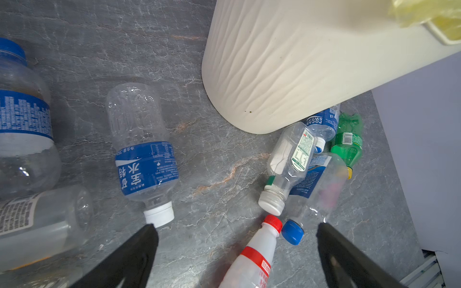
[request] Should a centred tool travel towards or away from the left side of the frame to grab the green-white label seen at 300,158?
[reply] Away from.
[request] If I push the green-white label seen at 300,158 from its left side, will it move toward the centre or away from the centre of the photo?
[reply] Away from the centre.
